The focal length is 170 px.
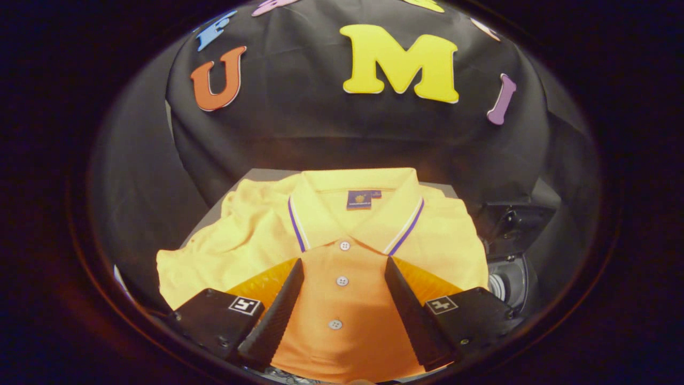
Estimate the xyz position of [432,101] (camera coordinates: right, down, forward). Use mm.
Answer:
(274, -343, 423)

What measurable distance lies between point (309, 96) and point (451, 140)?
52.7 cm

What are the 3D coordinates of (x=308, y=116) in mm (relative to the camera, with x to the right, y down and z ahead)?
(-125, -290, 491)

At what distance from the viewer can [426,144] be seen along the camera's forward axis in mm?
552

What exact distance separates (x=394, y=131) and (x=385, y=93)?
0.502 feet

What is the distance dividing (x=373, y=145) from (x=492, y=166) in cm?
60.8

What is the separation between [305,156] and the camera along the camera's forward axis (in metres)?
0.605

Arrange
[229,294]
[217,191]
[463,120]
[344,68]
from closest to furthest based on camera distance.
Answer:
[229,294] < [344,68] < [463,120] < [217,191]

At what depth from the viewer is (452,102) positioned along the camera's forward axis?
40.3 cm

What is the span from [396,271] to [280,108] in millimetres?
584

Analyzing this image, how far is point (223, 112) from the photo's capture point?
0.447 metres

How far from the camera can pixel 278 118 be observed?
49.2 cm

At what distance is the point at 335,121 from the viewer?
50.6 centimetres

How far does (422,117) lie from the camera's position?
0.473m

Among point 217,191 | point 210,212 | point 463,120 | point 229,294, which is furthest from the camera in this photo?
point 217,191

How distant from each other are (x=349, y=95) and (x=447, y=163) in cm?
47.5

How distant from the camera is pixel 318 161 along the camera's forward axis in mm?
620

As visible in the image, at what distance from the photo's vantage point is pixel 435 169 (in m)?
0.631

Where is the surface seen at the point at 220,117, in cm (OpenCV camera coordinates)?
(-48.7, -34.4, 45.9)

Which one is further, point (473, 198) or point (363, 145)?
point (473, 198)

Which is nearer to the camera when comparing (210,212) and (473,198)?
(210,212)

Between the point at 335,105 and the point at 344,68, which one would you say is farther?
the point at 335,105

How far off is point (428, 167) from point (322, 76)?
0.540 meters
